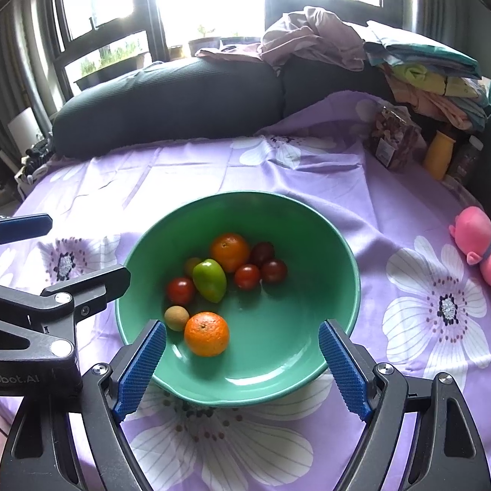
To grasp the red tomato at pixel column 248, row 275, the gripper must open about 3 cm.
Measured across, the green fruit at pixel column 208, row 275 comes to 3 cm.
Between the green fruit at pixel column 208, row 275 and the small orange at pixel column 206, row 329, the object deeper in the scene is the green fruit.
